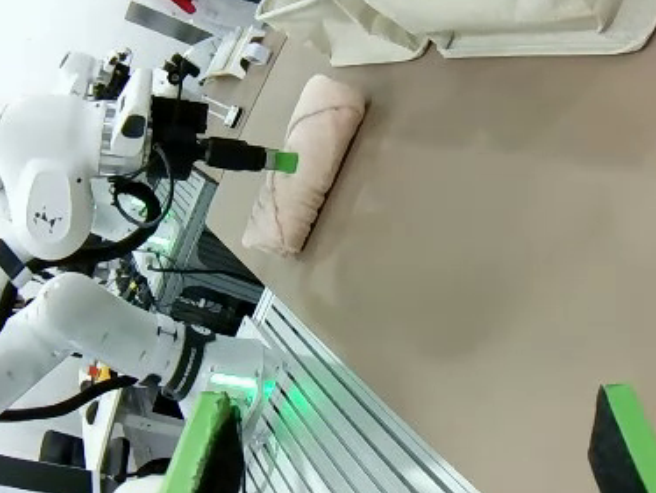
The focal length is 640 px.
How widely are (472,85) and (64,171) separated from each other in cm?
42.0

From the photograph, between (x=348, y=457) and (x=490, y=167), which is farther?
(x=348, y=457)

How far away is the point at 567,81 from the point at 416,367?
0.826 ft

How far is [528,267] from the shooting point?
0.413 meters

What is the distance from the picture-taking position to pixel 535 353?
379mm

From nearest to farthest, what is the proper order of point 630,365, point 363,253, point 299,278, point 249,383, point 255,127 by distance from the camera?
point 630,365, point 363,253, point 299,278, point 249,383, point 255,127

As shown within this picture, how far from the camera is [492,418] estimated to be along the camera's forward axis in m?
0.392

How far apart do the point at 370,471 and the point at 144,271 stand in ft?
5.556

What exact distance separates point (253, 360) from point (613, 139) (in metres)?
0.805

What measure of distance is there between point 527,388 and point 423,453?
32.2 cm

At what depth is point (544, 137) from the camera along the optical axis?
443 mm

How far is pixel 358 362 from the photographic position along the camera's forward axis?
0.557 meters

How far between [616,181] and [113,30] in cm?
445.5

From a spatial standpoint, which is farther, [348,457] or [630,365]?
[348,457]

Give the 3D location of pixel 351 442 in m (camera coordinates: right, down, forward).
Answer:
(0.027, 0.257, 0.797)

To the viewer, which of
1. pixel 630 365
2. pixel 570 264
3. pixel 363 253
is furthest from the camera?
pixel 363 253

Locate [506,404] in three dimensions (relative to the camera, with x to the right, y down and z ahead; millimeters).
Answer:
(113, 103, 385)

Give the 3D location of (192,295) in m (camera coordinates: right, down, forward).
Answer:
(-0.500, 0.177, 2.260)

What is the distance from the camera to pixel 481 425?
0.397 m

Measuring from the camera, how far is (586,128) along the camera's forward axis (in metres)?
0.405

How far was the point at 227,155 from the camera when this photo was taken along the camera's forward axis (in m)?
0.685

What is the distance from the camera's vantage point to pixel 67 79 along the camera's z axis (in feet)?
6.059
